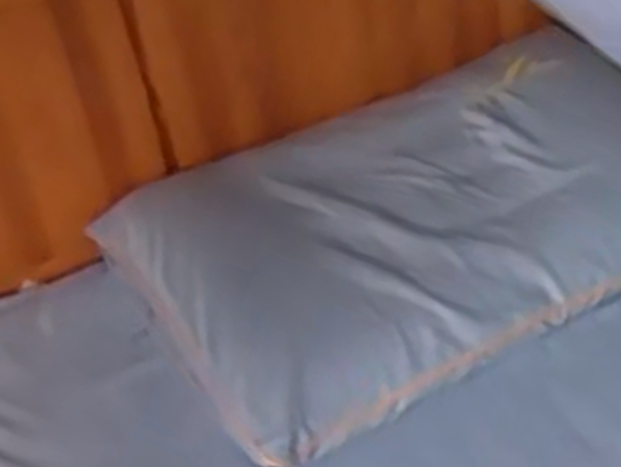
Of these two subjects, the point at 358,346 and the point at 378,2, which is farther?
the point at 378,2

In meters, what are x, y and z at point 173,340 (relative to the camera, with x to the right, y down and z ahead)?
(-0.133, 0.104, 1.260)

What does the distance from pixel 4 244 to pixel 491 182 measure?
1.660 ft

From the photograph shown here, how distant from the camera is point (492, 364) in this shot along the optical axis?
1.22 meters

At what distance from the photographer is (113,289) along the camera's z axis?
4.310 feet

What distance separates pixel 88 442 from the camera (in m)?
1.24

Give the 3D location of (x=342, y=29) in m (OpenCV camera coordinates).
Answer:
(0.037, -0.236, 1.457)

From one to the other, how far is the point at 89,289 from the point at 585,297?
50.6 cm

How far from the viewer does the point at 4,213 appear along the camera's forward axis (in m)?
1.29

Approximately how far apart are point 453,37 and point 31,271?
574 millimetres

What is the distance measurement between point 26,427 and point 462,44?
0.69 metres

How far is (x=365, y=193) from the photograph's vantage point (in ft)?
4.32

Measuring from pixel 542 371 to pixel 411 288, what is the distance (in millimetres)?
151

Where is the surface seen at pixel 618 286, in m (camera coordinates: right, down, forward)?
(0.317, 0.055, 1.287)

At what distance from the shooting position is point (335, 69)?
1472 millimetres

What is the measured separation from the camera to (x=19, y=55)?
123.5cm

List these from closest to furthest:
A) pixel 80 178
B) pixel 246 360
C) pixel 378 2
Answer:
1. pixel 246 360
2. pixel 80 178
3. pixel 378 2

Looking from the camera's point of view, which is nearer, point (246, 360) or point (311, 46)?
point (246, 360)

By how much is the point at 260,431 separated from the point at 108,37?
433 millimetres

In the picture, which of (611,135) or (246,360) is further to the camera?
(611,135)

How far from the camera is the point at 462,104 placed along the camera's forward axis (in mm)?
1436

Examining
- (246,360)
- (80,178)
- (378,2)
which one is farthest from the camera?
(378,2)

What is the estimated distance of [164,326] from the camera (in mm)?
1289
